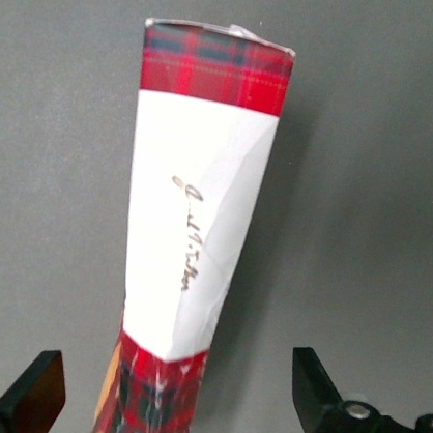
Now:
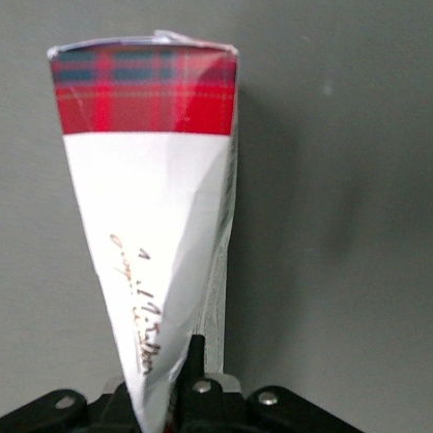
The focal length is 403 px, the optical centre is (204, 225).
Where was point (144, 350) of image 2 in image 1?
moved
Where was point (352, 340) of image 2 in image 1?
[285, 323]
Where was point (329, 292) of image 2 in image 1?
[267, 274]
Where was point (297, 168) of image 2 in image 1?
hidden
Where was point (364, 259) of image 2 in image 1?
[302, 245]
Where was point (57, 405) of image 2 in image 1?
on the gripper
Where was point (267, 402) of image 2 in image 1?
on the gripper
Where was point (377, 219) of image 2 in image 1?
[318, 207]
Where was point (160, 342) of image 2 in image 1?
moved
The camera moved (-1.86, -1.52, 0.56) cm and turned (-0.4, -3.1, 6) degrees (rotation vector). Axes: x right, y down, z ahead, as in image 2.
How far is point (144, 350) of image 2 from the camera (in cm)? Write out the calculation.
Match in image 1: it moved, so can't triangulate
Depth by eye ≈ 9.7 cm
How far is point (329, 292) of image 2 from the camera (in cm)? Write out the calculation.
Match in image 1: (267, 274)
Lens distortion: small
Without the rotation = (267, 274) rotated by (0.4, 3.1, -6) degrees = (294, 264)
Disparity in x = 294 - 329 = -35 px
Pixels from centre = 294 - 204 = 90 px
Depth = (focal length * move right - pixels from centre * move ahead) / disparity = (403 * (-1.86) - 90 * 0.56) / (-35) = (-749.58 - 50.4) / (-35) = -799.98 / (-35) = 22.9 cm
